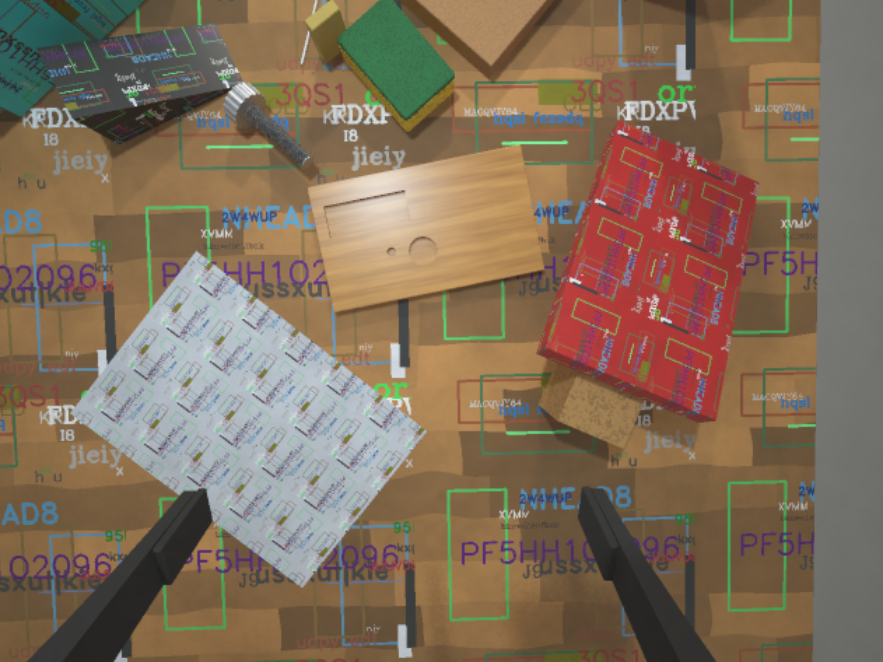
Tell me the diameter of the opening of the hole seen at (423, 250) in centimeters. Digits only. 2.8
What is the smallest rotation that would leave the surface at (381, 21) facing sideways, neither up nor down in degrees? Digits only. 90
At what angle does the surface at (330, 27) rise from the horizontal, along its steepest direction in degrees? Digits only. 89
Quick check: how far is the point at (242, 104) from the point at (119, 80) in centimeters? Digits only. 11.0
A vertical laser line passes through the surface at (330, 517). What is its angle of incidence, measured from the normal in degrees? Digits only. 0
